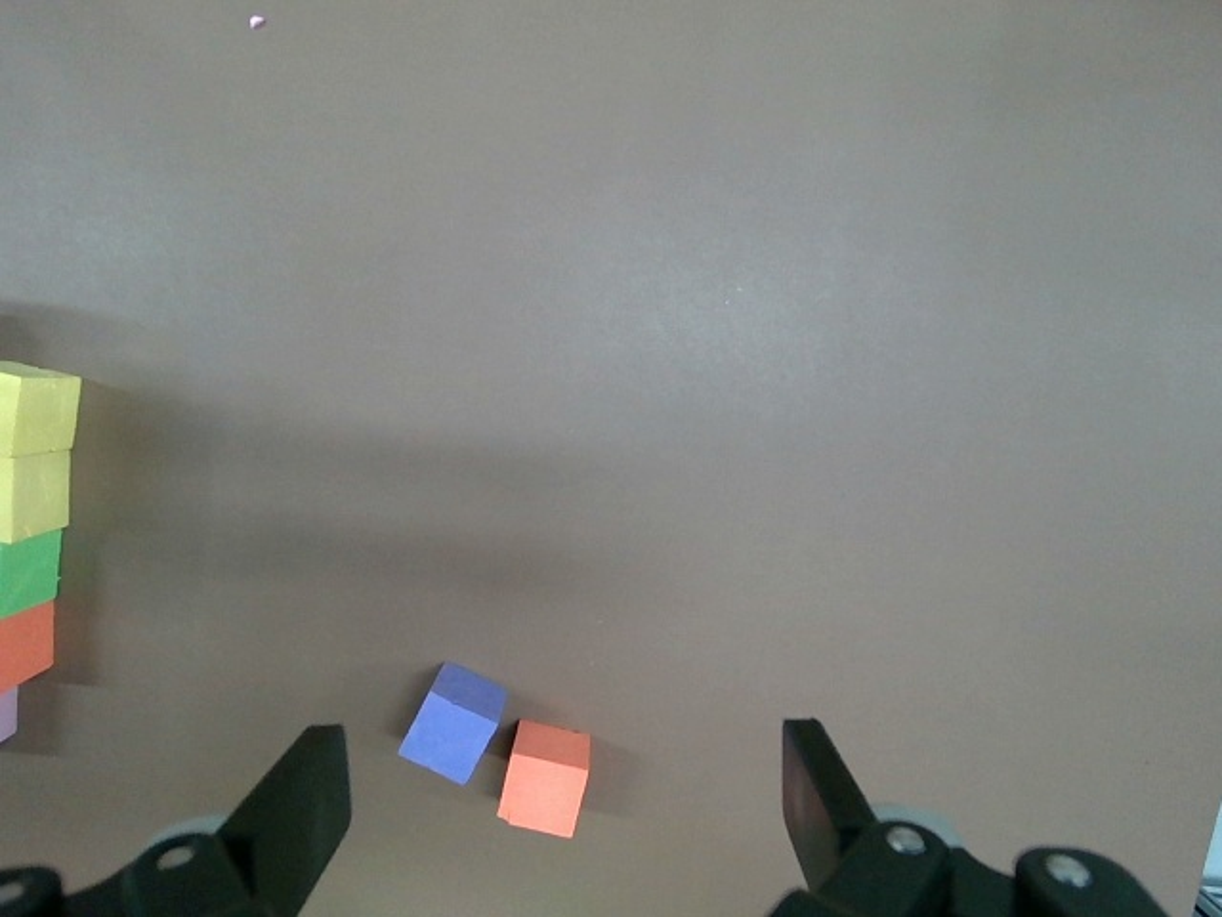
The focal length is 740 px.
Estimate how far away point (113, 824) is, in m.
0.624
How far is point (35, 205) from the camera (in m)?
0.560
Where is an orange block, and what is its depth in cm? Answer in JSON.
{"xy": [31, 660], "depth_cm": 58.1}
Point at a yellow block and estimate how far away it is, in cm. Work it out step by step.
Location: (41, 400)
Edge pixels: (41, 369), (41, 451)
Size in the image = 451 − 369 = 82 px
Real size ≈ 6.1 cm
Distance = focal length × real size ÷ size in the image = 740 × 6.1 ÷ 82 = 55.0 cm
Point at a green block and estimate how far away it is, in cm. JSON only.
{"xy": [27, 562], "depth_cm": 55.9}
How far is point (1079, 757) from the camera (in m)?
0.644
